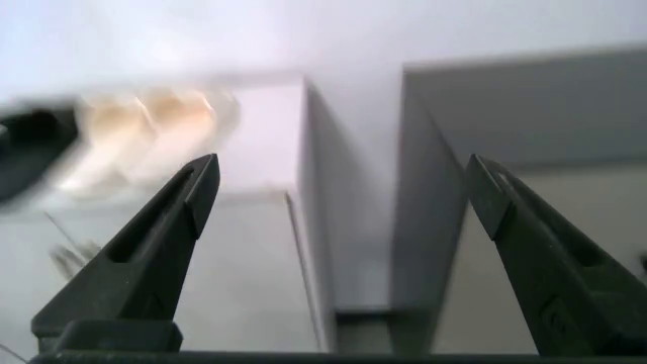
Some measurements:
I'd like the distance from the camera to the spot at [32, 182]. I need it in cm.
Depth: 36.7 cm.

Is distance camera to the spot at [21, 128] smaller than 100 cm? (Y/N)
Y.

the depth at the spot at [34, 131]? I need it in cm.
About 45.3 cm from the camera.

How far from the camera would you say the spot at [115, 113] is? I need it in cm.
Around 48.0 cm.

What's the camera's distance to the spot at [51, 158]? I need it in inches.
It's 15.8 in away.

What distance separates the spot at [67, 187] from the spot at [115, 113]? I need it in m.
It comes to 0.165 m.

